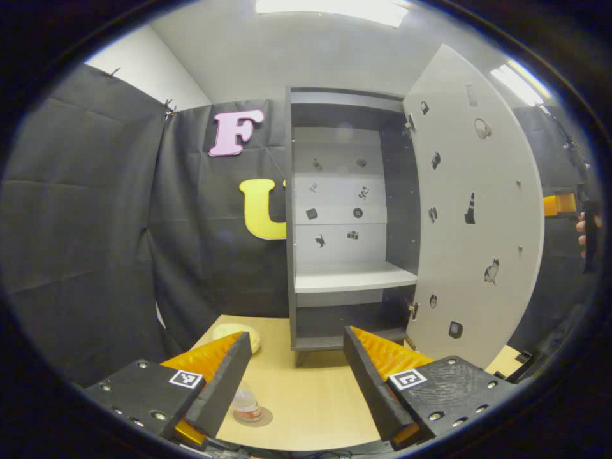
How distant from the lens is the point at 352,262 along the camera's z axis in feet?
2.60

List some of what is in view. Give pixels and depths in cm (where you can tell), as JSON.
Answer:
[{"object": "clear plastic bottle", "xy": [245, 404]}, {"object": "matt grey cabinet", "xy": [336, 217], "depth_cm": 78.5}]

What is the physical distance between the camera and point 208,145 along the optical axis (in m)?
0.95

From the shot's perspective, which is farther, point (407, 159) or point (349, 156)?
point (349, 156)

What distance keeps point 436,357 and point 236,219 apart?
0.96 meters

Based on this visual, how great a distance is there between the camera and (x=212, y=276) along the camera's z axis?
2.889 ft

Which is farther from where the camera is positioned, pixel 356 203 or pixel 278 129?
pixel 278 129

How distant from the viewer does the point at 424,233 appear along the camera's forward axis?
0.48 metres

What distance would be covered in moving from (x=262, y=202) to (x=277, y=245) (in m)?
0.24

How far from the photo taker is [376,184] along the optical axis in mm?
785

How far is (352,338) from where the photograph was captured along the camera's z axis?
0.387 feet

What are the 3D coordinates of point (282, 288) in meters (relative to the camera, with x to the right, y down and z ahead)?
(-0.106, 0.309, 0.901)

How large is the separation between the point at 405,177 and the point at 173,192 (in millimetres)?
1043

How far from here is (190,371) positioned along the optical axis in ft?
0.23

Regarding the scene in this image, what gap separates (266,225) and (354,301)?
53.6 cm

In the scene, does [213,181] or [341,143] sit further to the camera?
[213,181]

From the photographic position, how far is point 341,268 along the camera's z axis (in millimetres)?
703

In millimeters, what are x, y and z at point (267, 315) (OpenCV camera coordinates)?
(-186, 480, 902)
